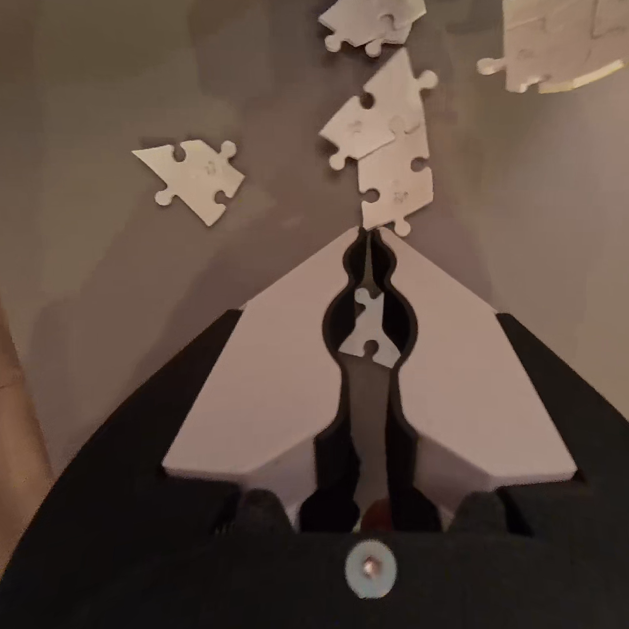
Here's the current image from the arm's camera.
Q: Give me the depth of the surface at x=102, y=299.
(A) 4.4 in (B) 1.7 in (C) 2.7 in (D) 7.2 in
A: D
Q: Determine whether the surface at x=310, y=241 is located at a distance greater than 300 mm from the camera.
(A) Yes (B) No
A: B
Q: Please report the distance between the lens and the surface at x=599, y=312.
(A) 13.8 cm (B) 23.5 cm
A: A
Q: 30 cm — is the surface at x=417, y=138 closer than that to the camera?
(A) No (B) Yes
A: B
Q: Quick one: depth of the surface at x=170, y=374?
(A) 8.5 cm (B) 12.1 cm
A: A
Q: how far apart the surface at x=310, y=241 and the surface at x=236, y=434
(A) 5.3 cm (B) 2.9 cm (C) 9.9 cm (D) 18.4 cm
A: C
